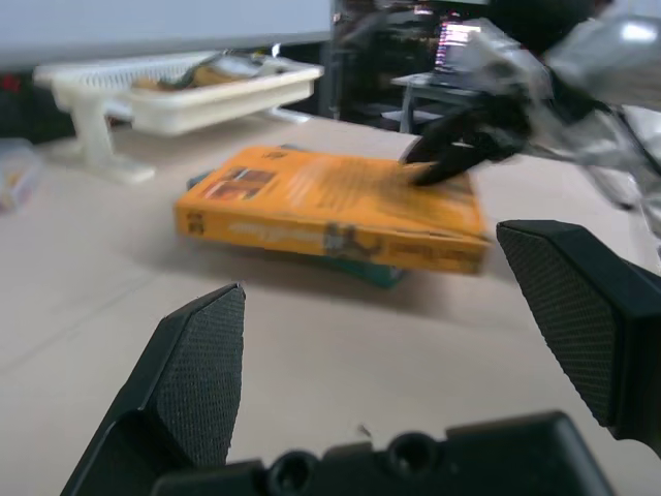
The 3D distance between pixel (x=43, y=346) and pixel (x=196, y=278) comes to 10.9cm.
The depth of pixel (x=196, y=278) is 32.3cm.
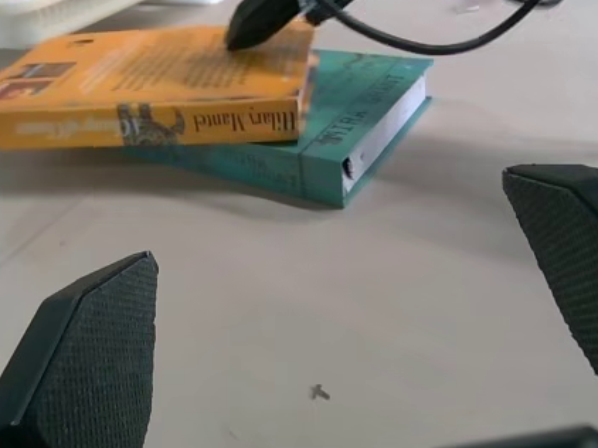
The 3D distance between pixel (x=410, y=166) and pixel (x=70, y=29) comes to 34.5cm.
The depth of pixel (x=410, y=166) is 33.4cm.
